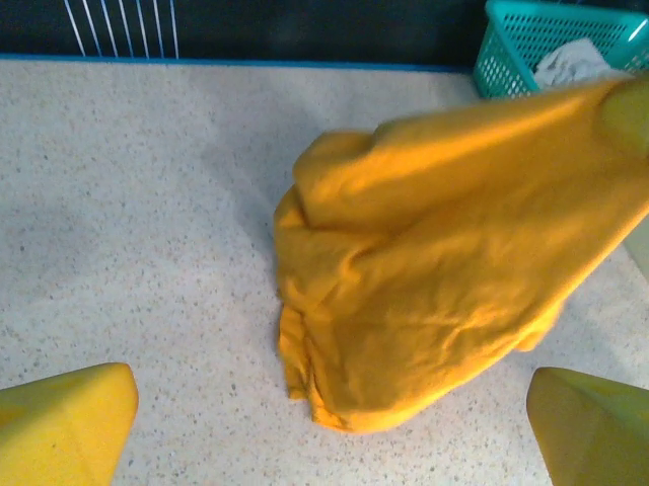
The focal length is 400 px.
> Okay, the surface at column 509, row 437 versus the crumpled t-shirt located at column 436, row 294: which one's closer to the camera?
crumpled t-shirt located at column 436, row 294
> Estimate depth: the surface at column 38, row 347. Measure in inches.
12.9
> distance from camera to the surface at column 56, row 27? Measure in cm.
45.3
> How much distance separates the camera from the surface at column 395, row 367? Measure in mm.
292
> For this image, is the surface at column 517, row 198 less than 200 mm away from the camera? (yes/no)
No.
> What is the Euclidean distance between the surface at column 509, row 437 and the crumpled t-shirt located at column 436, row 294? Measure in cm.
22.2
